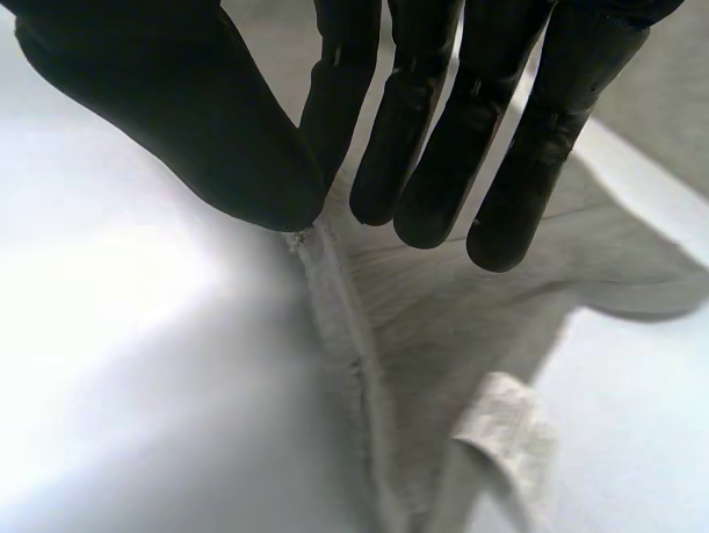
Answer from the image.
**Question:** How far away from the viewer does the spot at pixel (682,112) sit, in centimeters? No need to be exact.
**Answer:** Looks like 55 centimeters.

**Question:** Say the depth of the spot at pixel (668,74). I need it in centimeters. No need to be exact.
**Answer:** Estimated at 55 centimeters.

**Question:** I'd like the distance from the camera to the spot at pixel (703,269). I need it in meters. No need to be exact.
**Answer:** About 0.38 meters.

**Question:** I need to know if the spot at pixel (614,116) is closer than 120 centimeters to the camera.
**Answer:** Yes.

